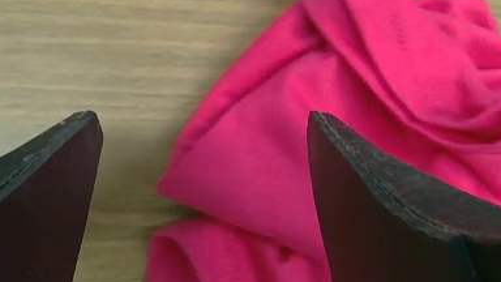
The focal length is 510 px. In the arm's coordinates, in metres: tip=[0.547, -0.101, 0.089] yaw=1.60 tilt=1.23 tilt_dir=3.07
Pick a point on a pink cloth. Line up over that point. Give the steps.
Pink cloth: pixel (420, 72)
Where the gripper would land: (169, 152)
Offset right in the picture: about 0.091 m
Offset up in the picture: about 0.027 m
Picture right, in the arm's axes = (cos(yaw), sin(yaw)) = (cos(1.60), sin(1.60)) = (-0.029, 1.000)
Picture up, in the arm's axes = (-sin(yaw), cos(yaw)) = (-1.000, -0.029)
Move = offset right * picture right + offset up * picture up = 0.091 * (-0.029, 1.000) + 0.027 * (-1.000, -0.029) = (-0.030, 0.090) m
Target = tip + move = (0.547, -0.101) + (-0.030, 0.090) = (0.517, -0.011) m
Length of the move = sqrt((-0.030)^2 + 0.090^2) = 0.095 m
Already lined up (within 0.02 m)? 0.095 >= 0.02, so no
